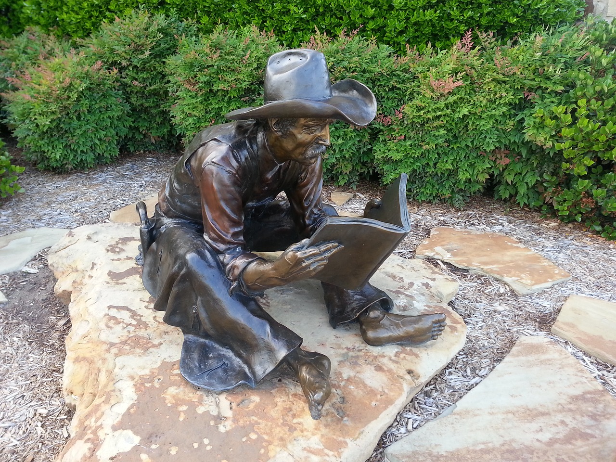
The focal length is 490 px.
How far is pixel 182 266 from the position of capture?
2.29 m

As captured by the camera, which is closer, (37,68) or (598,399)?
(598,399)

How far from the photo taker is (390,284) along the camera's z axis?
3.25m

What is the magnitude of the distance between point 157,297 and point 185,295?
0.94 feet

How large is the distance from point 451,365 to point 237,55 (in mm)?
3609

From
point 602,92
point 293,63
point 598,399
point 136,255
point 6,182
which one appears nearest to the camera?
point 293,63

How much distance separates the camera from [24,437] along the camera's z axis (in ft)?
8.23

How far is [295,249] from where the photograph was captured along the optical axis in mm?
2029

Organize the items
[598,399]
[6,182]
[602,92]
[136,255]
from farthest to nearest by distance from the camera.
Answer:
[6,182] > [602,92] > [136,255] > [598,399]

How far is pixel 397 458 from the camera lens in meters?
2.19

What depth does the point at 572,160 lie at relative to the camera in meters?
4.20

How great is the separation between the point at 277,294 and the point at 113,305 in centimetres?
97

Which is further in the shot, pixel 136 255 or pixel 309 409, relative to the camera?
pixel 136 255

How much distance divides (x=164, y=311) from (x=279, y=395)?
2.84 feet

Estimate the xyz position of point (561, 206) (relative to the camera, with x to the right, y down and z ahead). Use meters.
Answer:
(2.26, -0.22, 4.36)

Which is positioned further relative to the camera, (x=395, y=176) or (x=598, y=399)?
(x=395, y=176)

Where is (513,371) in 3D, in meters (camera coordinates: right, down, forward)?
(1.15, 0.79, 2.73)

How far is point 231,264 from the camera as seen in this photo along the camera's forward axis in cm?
225

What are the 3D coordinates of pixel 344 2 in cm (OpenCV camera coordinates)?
(39, -246, 525)

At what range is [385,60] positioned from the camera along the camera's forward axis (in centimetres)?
464

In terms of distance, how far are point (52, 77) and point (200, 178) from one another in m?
4.06

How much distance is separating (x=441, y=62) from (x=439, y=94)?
386 millimetres

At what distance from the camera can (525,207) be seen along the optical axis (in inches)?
191
